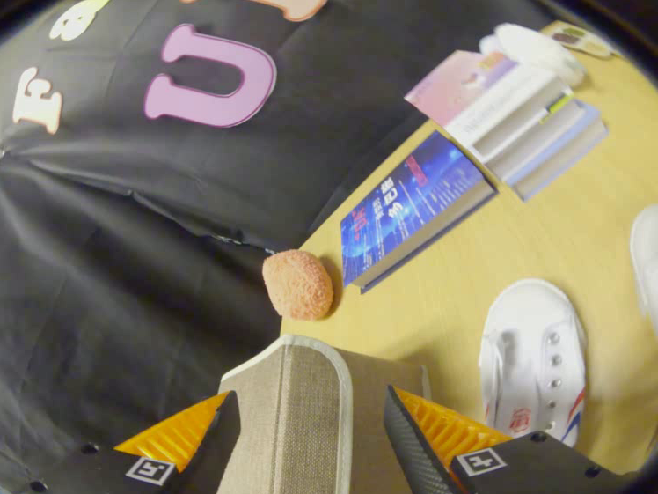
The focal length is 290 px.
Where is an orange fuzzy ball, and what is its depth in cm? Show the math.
Position in the image: (296, 284)
Edges: (269, 296), (330, 276)
Size in pixels = √((330 − 269)² + (296 − 276)²) = 64 px
Real size ≈ 11.7 cm
Depth = focal length × real size ÷ size in pixels = 290 × 11.7 ÷ 64 = 53.0 cm
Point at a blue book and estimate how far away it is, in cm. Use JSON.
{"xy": [416, 207], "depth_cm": 34.7}
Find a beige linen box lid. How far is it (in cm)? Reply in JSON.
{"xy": [288, 431], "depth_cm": 16.3}
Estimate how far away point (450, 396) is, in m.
0.241
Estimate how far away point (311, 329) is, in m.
0.554
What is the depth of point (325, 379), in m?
0.197
